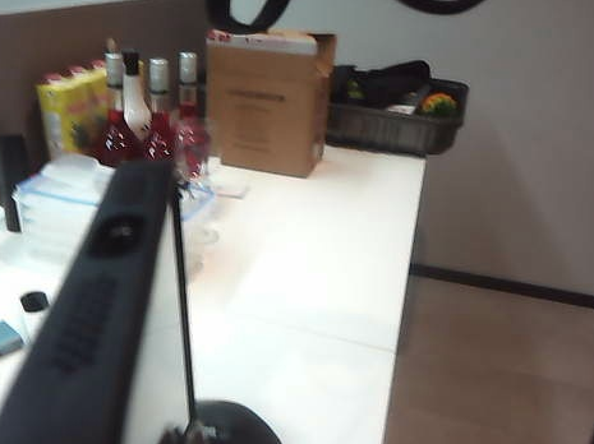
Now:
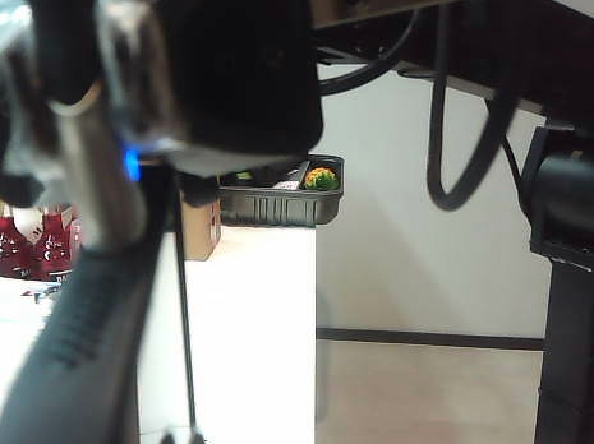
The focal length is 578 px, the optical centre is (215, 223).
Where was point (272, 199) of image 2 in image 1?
[383, 122]
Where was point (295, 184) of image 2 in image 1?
[411, 109]
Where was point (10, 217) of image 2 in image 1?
[121, 111]
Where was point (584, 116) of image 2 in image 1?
moved
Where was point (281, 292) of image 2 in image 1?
[380, 218]
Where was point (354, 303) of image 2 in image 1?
[454, 243]
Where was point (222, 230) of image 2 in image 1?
[326, 149]
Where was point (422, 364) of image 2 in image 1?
[517, 314]
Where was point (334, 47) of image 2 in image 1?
moved
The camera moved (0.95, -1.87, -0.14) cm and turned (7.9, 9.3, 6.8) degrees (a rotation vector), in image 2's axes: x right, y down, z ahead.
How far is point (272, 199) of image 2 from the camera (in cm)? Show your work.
In image 1: (383, 122)
Lens distortion: small
Without the rotation = (383, 122) rotated by (-7.9, -9.3, -6.8) degrees = (275, 192)
Shift in y = 192 − 199 = -7 px, too small to triangulate
Depth ≈ 152.9 cm
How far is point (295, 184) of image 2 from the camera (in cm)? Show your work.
In image 1: (411, 109)
Lens distortion: small
Without the rotation = (411, 109) rotated by (-7.9, -9.3, -6.8) degrees = (299, 177)
Shift in y = 177 − 184 = -7 px, too small to triangulate
Depth ≈ 162.7 cm
